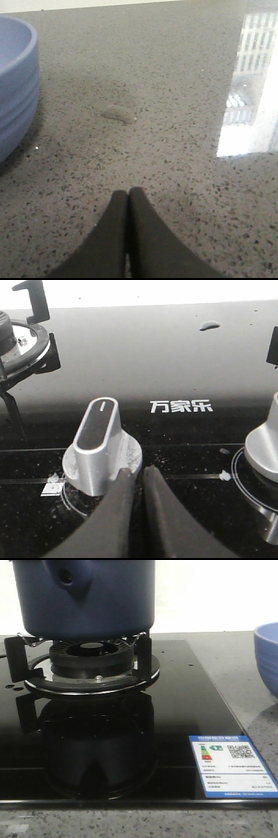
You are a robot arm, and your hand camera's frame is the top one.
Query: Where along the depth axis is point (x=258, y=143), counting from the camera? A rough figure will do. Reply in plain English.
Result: Estimated at 196 mm.
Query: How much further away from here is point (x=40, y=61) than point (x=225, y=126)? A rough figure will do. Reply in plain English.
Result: 103 mm.
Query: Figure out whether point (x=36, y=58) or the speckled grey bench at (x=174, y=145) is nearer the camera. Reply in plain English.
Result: Point (x=36, y=58) is closer to the camera.
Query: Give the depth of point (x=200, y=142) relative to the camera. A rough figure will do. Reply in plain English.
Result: It's 196 mm away.
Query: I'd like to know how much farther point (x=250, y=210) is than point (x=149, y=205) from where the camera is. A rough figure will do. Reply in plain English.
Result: 54 mm more distance.
